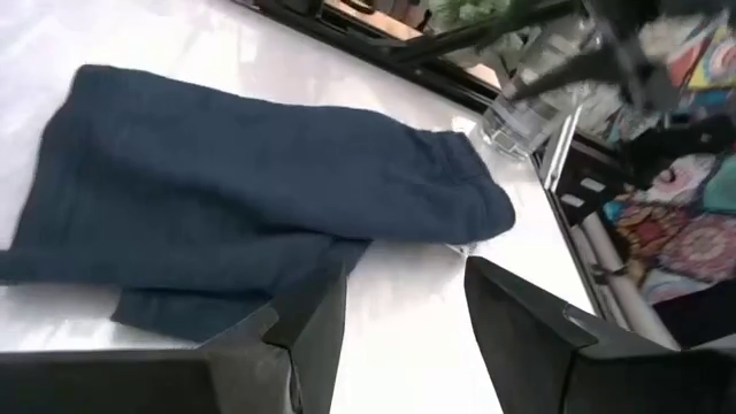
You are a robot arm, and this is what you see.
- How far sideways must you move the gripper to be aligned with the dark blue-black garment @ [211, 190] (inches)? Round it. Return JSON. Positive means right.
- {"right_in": -4}
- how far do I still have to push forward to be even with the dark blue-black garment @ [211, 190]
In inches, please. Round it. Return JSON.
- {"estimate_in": 5}
